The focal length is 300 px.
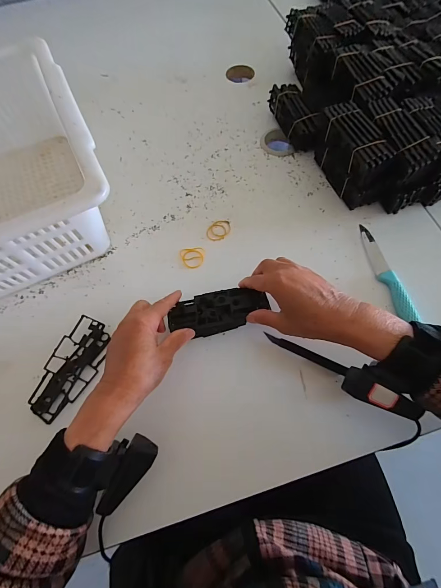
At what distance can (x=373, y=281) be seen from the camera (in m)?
0.415

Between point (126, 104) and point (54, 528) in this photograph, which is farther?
point (126, 104)

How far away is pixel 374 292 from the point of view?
1.343 ft

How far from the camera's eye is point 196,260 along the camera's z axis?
44.7cm

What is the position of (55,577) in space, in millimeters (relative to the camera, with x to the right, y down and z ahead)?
(-132, 227, 243)

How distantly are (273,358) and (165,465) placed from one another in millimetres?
186

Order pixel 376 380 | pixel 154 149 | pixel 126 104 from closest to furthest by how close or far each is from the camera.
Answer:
pixel 376 380 → pixel 154 149 → pixel 126 104

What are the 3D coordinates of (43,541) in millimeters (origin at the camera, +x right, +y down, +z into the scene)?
(-134, 188, 230)

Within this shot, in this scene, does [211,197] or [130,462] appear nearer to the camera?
[130,462]

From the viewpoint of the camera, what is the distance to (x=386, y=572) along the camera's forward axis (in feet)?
1.154

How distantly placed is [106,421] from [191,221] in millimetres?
316

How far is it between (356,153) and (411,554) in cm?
60.0

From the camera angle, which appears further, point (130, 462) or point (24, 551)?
point (130, 462)

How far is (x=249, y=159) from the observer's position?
53.4 centimetres

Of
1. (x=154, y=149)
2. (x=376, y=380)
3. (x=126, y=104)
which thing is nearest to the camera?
(x=376, y=380)

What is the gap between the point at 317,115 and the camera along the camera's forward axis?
496mm

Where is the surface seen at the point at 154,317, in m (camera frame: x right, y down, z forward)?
(-0.070, 0.026, 0.328)

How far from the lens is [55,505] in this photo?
239mm

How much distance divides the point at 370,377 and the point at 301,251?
8.27 inches

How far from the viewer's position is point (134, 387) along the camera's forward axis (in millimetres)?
283

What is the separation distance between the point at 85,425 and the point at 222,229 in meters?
0.319

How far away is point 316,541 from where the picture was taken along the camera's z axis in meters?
0.368

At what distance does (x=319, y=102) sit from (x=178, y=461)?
63.4 centimetres
